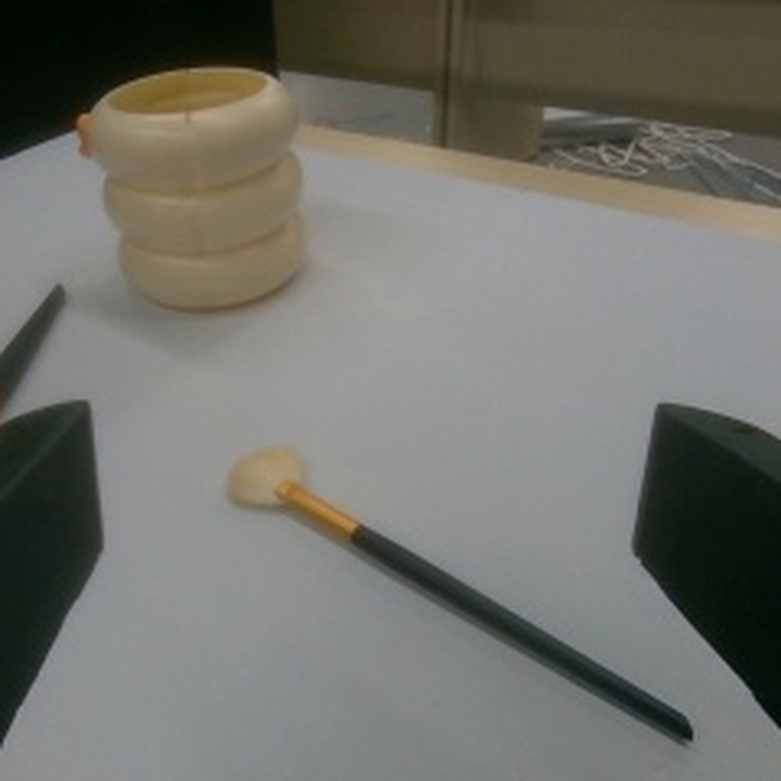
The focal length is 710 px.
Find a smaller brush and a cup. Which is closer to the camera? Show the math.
Smaller brush: pixel (434, 584), depth ≈ 22.0 cm
Cup: pixel (206, 183), depth ≈ 32.2 cm
Compare the depths: 22.0 < 32.2
Answer: smaller brush
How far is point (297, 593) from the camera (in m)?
0.226
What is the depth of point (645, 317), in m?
0.333
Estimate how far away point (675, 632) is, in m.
0.205
